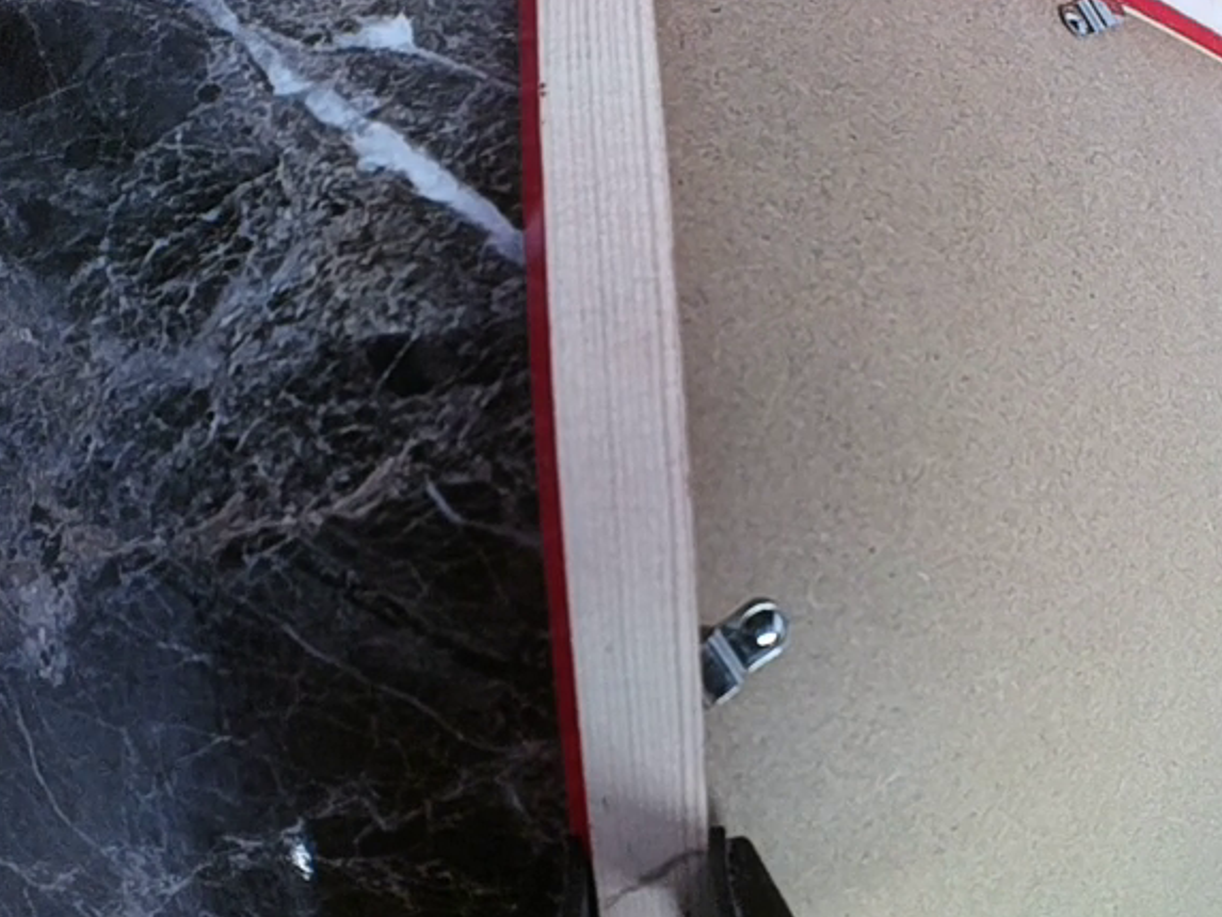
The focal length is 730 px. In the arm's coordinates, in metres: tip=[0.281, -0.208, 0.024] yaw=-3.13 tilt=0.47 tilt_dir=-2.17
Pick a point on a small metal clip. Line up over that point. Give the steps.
Small metal clip: pixel (747, 638)
Where the gripper would land: (632, 840)
Gap right in the picture ≈ 0.017 m
Gap up in the picture ≈ 0.031 m
Picture right, in the arm's axes = (cos(yaw), sin(yaw)) = (cos(-3.13), sin(-3.13)) = (-1.000, -0.012)
Picture up, in the arm's axes = (-sin(yaw), cos(yaw)) = (0.012, -1.000)
Move = gap right × picture right + gap up × picture up = 0.017 × (-1.000, -0.012) + 0.031 × (0.012, -1.000) = (-0.017, -0.031) m
Target = tip + move = (0.281, -0.208) + (-0.017, -0.031) = (0.264, -0.239) m
Length of the move = √((-0.017)² + (-0.031)²) = 0.035 m
Already lined up (within 0.02 m)? 0.035 ≥ 0.02, so no
